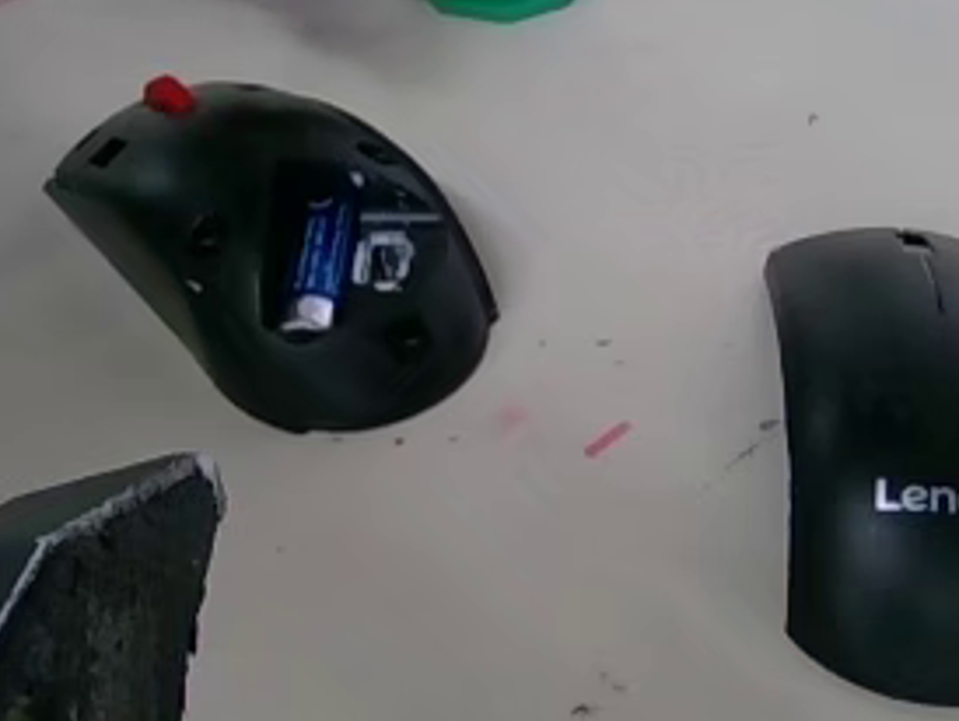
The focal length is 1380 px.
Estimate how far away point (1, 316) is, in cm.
29.3
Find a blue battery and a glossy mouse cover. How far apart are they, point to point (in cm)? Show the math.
Blue battery: at (327, 243), depth: about 26.1 cm
Glossy mouse cover: at (932, 393), depth: about 23.9 cm
Offset across the image: about 11.3 cm
Depth offset = 26.1 - 23.9 = 2.2 cm
Distance = sqrt(offset across the image^2 + depth offset^2) = sqrt(11.3^2 + 2.2^2) = 11.5 cm
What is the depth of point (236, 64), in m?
0.355
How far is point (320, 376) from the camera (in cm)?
26.0
